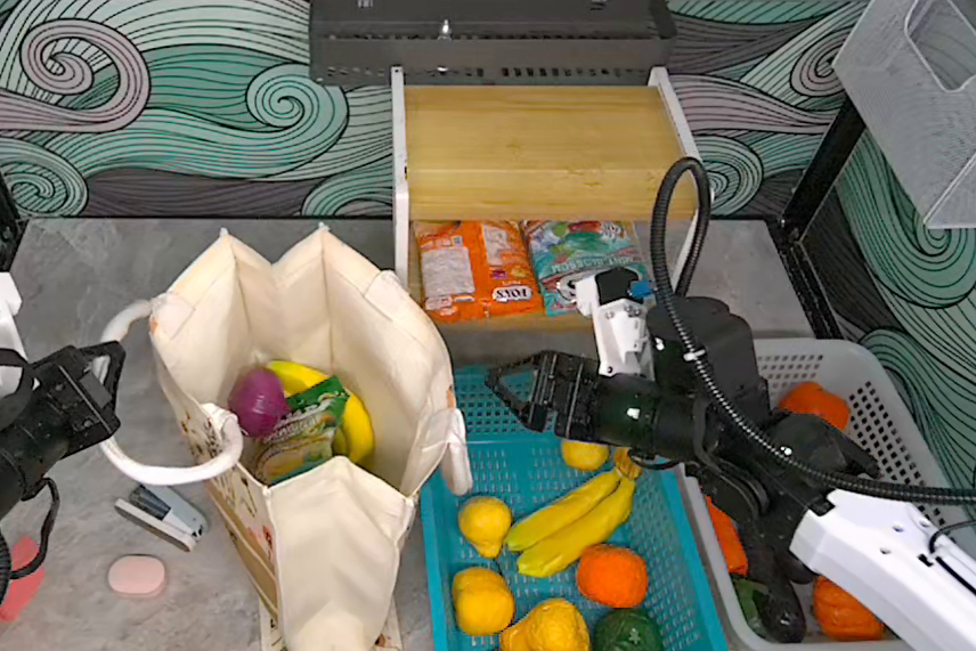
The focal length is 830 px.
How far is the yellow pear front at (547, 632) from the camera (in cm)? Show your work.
Edges: (505, 624), (589, 639)
Actual span ≈ 8.2 cm
Span in pixels = √((589 - 505)² + (639 - 624)²) = 85 px
Depth = focal length · actual span / span in pixels = 830 · 8.2 / 85 = 80.1 cm
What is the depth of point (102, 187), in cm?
122.8
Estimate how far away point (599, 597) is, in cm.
82.3
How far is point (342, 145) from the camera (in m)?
1.18
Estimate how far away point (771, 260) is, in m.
1.19
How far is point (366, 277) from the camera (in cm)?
80.0
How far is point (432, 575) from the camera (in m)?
0.79
